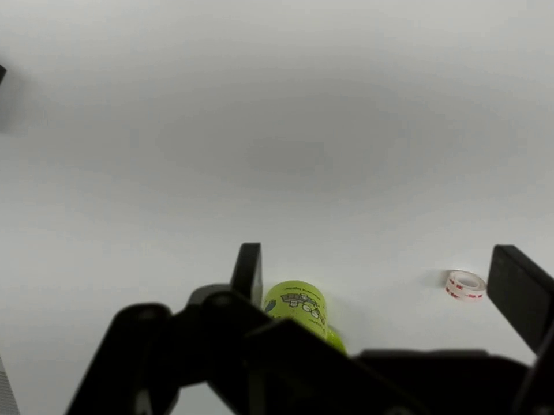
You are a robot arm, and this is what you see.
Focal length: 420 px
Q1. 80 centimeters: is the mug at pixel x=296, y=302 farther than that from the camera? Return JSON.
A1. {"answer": false}

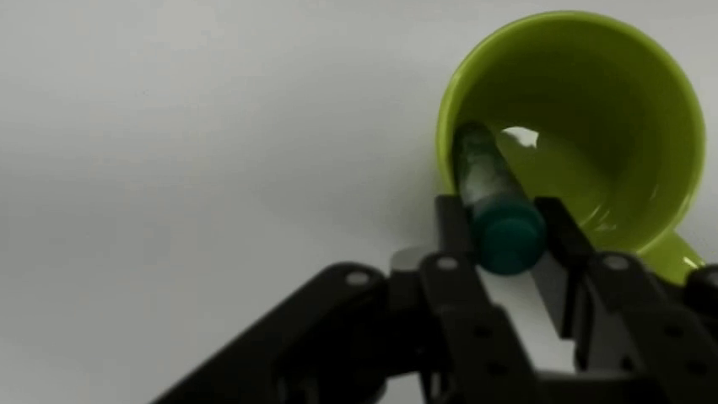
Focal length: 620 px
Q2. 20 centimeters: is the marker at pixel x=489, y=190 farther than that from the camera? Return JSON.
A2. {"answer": false}

